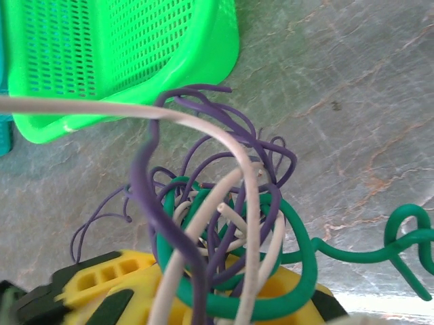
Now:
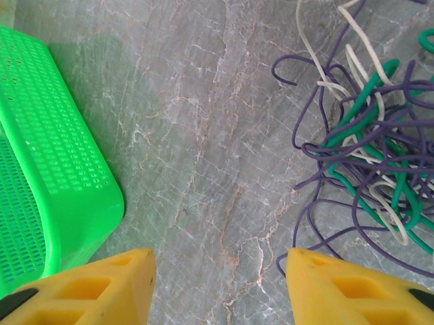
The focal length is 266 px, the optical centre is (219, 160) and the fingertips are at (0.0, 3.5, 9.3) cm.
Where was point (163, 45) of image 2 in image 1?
out of view
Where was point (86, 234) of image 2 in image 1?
[206, 65]
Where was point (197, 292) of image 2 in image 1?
[289, 201]
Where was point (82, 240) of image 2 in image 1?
[202, 67]
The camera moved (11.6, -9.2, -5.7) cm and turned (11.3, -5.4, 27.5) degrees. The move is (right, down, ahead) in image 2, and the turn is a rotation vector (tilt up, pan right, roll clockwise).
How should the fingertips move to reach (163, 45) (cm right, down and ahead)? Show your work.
In image 1: out of view, so can't triangulate
Estimated depth ≈ 24.4 cm
Right of the camera = (x − centre x) × depth ÷ focal length = (163 − 219) × 24.4 ÷ 266 = -5.1 cm
Down from the camera = (y − centre y) × depth ÷ focal length = (45 − 160) × 24.4 ÷ 266 = -10.5 cm
Offset = (right, down, depth) − fingertips = (-5.1, -10.5, 24.4) − (0.0, 3.5, 9.3) = (-5.1, -14.0, 15.1) cm
If I closed now, would that point be between the fingertips? no
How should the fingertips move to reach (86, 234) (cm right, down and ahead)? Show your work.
In image 1: (206, 65)
Lens distortion: small
With the camera's turn undone = (206, 65) rotated by (-11.3, 5.4, -27.5) degrees = (202, 129)
Parallax in x = 202 − 86 = 116 px
Pixels from centre = 202 − 219 = -17 px
Depth = (focal length × move right − pixels from centre × move ahead) ÷ parallax = (266 × 11.6 − (-17) × (-5.7)) ÷ 116 = (3085.6 − 96.9) ÷ 116 = 2988.7 ÷ 116 = 25.8 cm
Right of the camera ≈ -13.1 cm
Down from the camera ≈ 7.3 cm
Offset = (right, down, depth) − fingertips = (-13.1, 7.3, 25.8) − (0.0, 3.5, 9.3) = (-13.1, 3.8, 16.5) cm
If I closed now, would that point be between the fingertips? no
